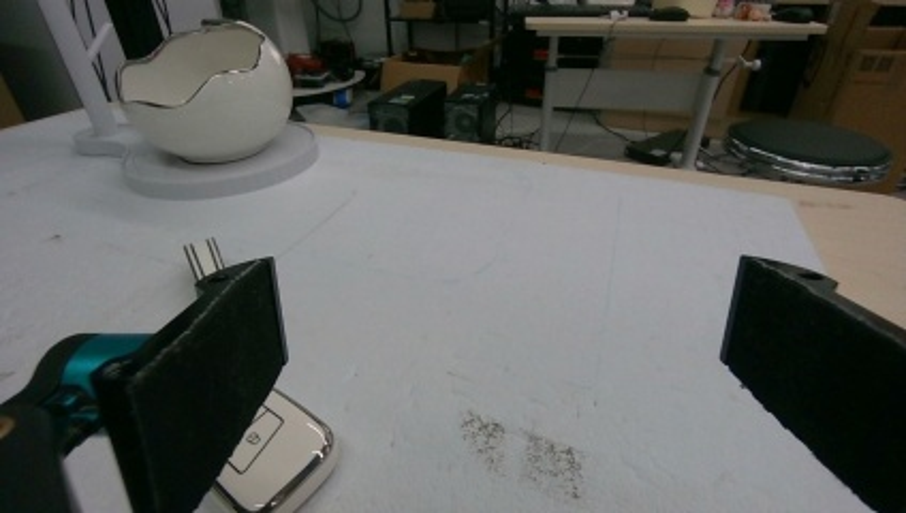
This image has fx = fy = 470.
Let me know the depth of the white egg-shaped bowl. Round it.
Roughly 14 inches.

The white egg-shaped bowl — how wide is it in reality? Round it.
Close to 5 inches.

